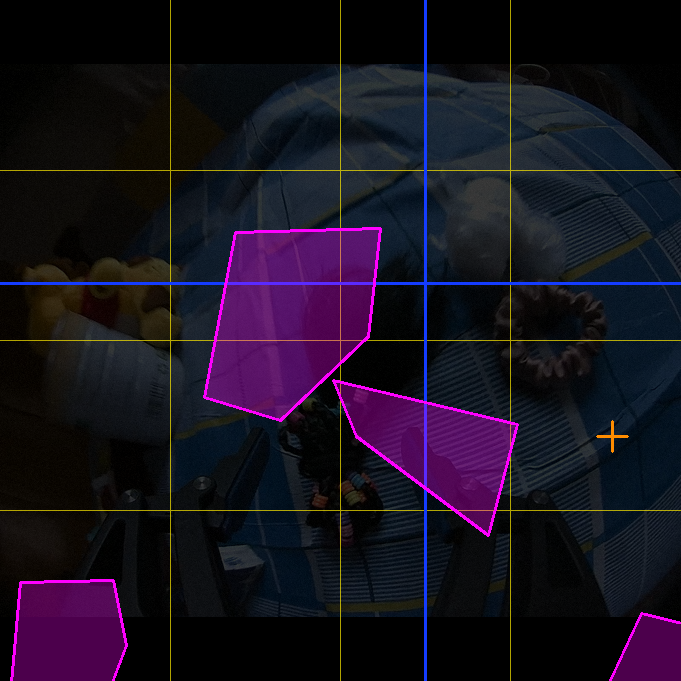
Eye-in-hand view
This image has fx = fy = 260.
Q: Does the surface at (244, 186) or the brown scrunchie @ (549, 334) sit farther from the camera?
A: The surface at (244, 186) is farther.
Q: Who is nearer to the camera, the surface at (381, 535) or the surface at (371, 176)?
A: The surface at (381, 535) is closer to the camera.
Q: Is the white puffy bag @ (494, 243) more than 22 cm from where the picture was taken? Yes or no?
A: no
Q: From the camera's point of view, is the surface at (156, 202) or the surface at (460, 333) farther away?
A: the surface at (156, 202)
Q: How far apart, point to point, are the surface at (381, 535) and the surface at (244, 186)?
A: That's roughly 51.5 cm.
